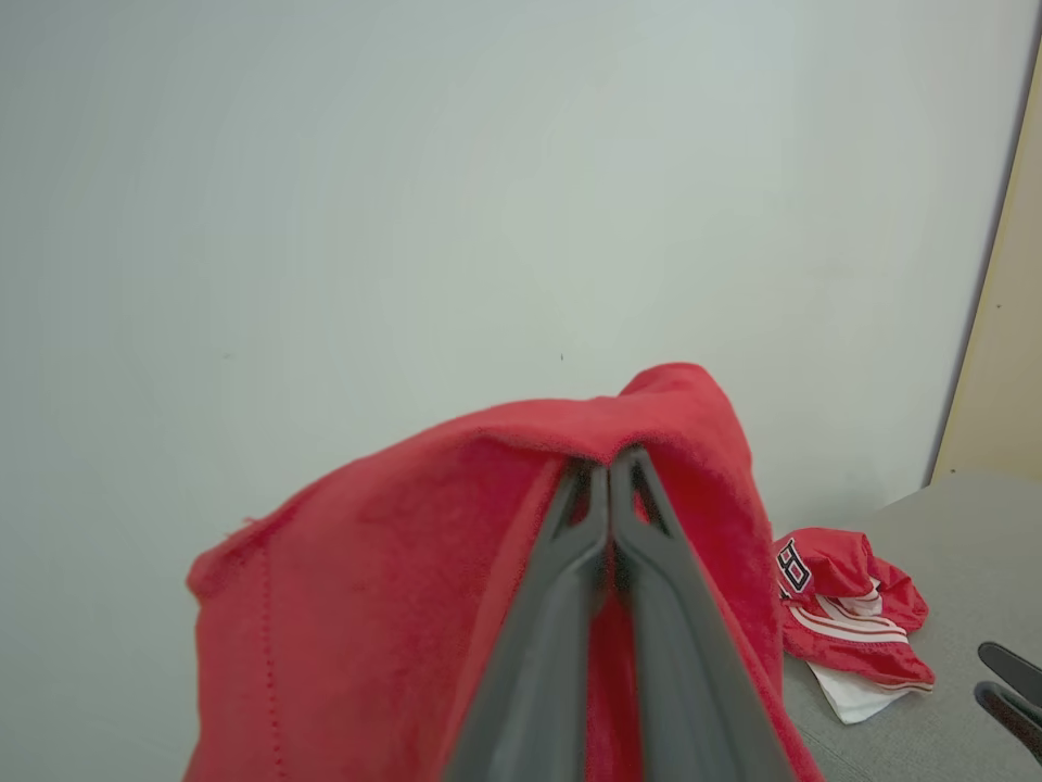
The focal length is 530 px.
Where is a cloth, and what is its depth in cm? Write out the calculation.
Pixel: (852, 606)
Opposite edges: (845, 531), (865, 719)
Size in the image = √((865 - 845)² + (719 - 531)²) = 189 px
Physical size ≈ 18.2 cm
Depth = focal length × physical size / size in the image = 530 × 18.2 / 189 = 51.0 cm
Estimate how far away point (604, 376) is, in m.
0.74
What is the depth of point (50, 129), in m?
0.36
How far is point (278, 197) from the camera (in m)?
0.46
